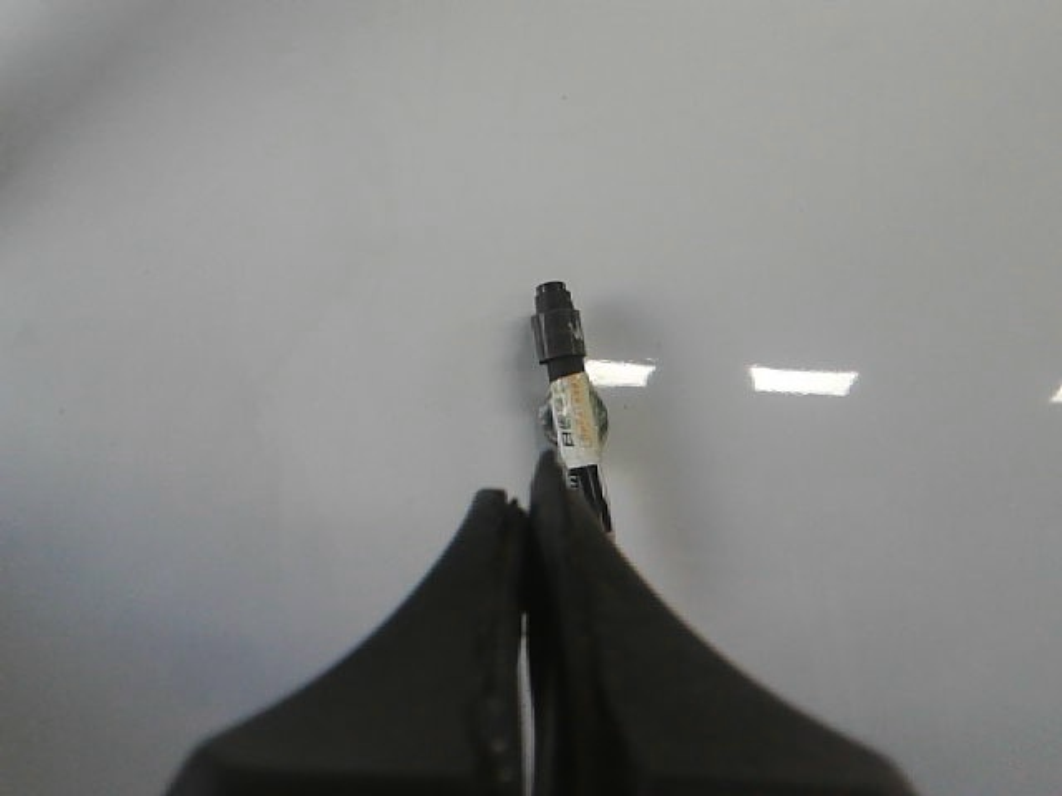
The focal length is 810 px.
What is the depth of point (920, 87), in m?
0.39
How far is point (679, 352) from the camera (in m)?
0.37
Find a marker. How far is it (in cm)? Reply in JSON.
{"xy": [558, 327], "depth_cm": 34.8}
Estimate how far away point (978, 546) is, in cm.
35.8
